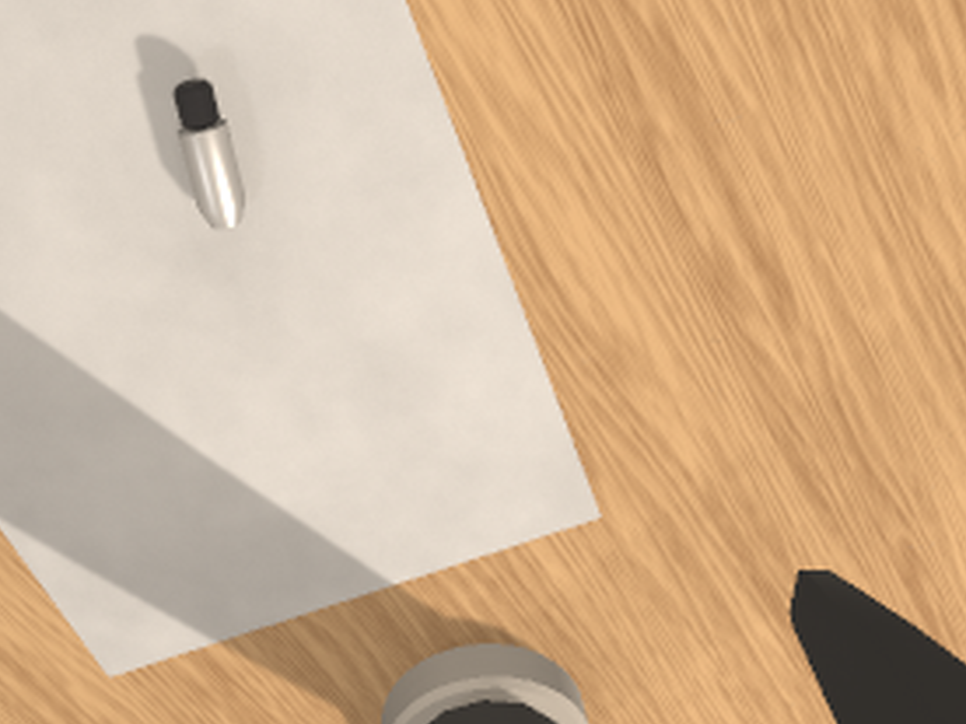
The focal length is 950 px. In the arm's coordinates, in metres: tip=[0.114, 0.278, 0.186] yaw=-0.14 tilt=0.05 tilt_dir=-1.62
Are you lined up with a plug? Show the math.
Plug: pixel (208, 155)
Spot straight below the gripper: (350, 128)
Offset right in the picture ≈ -0.045 m
Offset up in the picture ≈ -0.004 m
Picture right, in the arm's axes = (cos(yaw), sin(yaw)) = (cos(-0.14), sin(-0.14)) = (0.990, -0.140)
Picture up, in the arm's axes = (-sin(yaw), cos(yaw)) = (0.140, 0.990)
Move = offset right × picture right + offset up × picture up = -0.045 × (0.990, -0.140) + (-0.004) × (0.140, 0.990) = (-0.045, 0.002) m
New position = tip + move = (0.114, 0.278) + (-0.045, 0.002) = (0.069, 0.280) m
Length of the move = √((-0.045)² + 0.002²) = 0.045 m
Lined up (within 0.02 m)? 0.045 ≥ 0.02, so no
